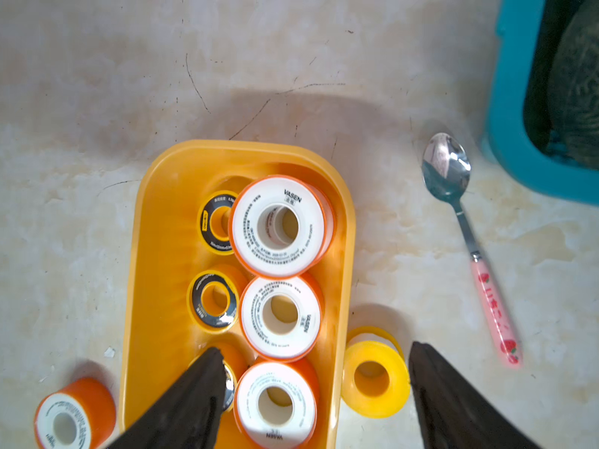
State the gripper-frame displacement from the fingertips to the all-yellow spool at (374, 378).
(A) left by 4.7 centimetres, then up by 12.8 centimetres, then forward by 7.6 centimetres
(B) left by 4.7 centimetres, then down by 12.8 centimetres, then forward by 7.6 centimetres
(C) right by 4.7 centimetres, then down by 12.8 centimetres, then forward by 7.6 centimetres
(D) right by 4.7 centimetres, then up by 12.8 centimetres, then forward by 7.6 centimetres
(C)
Robot, is the spoon at (469, 240) under 36 centimetres from your finger tips?
(A) Yes
(B) No
(A)
